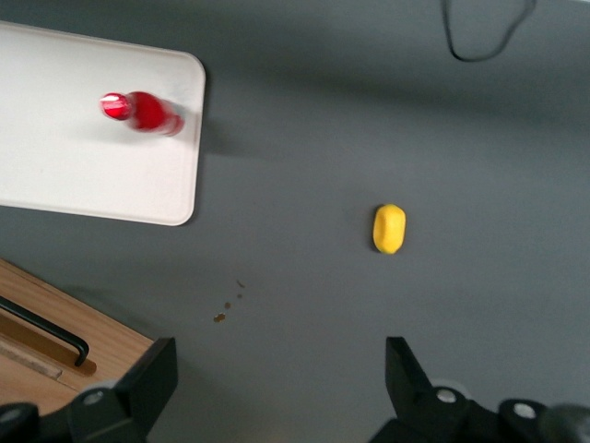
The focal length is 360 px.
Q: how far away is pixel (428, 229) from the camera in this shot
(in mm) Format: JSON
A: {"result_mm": 618}
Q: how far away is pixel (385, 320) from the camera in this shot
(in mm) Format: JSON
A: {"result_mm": 649}
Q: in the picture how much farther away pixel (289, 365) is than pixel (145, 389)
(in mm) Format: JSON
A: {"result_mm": 540}
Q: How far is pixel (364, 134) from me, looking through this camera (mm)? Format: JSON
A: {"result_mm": 578}
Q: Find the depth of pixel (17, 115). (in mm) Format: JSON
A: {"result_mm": 540}
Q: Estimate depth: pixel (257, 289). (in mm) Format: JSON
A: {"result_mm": 622}
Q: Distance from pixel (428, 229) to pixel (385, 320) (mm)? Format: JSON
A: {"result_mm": 183}
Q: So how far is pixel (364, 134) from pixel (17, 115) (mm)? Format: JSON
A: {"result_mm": 540}
